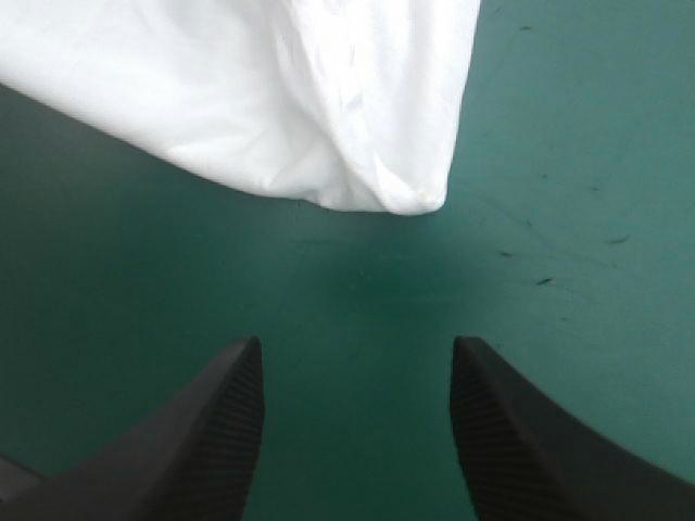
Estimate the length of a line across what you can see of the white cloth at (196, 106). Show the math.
Real size ≈ 17.0 cm
Edges: (54, 106), (458, 106)
Apparent size = 458 - 54 = 404 px
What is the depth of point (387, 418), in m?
0.237
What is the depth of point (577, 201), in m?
0.222
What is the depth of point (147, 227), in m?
0.241
